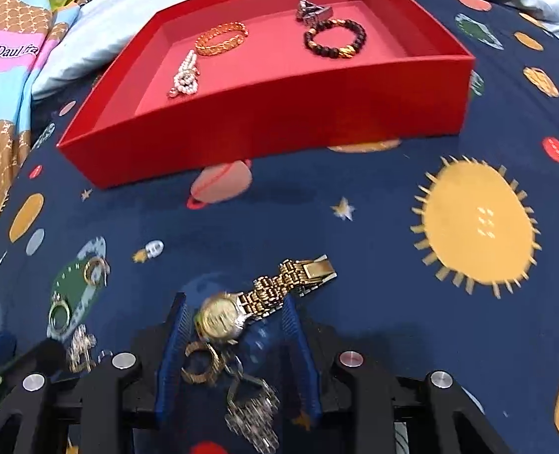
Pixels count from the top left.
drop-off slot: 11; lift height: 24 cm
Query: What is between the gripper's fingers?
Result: It is a gold wristwatch with a metal band.
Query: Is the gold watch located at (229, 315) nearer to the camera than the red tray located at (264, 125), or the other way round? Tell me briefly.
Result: That would be the gold watch.
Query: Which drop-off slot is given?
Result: Slot 11
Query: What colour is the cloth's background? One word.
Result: Blue
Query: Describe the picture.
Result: A black and blue gripper reaches for a gold watch among jewellery on a space-patterned cloth, with a red tray holding more jewellery behind it.
